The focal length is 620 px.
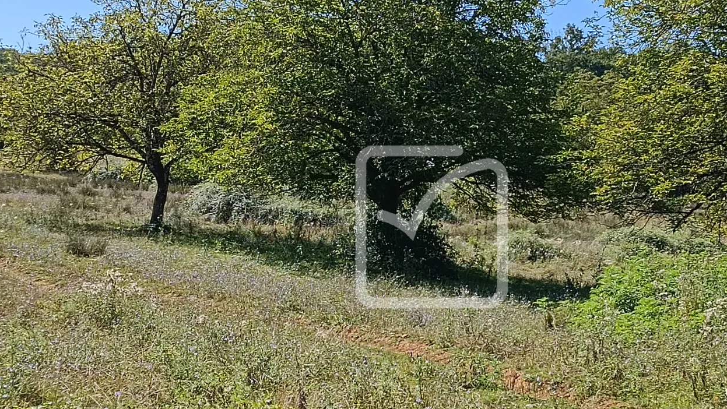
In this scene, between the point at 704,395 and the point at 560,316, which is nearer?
the point at 704,395

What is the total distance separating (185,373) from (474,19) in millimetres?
12672

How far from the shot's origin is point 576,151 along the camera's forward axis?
15.9m

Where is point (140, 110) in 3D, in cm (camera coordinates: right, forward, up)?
(-788, 2342, 333)

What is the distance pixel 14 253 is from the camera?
14804 millimetres

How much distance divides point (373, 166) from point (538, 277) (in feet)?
18.6

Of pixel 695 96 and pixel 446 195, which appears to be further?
pixel 446 195

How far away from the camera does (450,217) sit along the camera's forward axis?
30291mm

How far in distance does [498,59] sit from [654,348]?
961 cm

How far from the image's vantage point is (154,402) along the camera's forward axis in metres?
6.00

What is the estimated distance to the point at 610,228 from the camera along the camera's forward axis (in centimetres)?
2789

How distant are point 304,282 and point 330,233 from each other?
30.1 feet

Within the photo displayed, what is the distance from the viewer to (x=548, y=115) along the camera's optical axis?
55.6 feet

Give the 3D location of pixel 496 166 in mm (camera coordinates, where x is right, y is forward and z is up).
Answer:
(3586, 16395, 1006)

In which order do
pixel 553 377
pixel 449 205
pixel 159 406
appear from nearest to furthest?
pixel 159 406
pixel 553 377
pixel 449 205

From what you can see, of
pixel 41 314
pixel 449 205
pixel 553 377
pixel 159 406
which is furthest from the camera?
pixel 449 205

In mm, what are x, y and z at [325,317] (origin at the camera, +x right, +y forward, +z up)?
(-610, 10574, -1918)

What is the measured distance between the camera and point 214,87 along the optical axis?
68.3 ft

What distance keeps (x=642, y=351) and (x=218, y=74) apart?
16.7 m

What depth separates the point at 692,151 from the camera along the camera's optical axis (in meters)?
14.8

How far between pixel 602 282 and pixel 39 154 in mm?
20708

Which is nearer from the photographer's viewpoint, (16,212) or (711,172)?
(711,172)

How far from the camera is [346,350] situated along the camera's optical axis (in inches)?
323
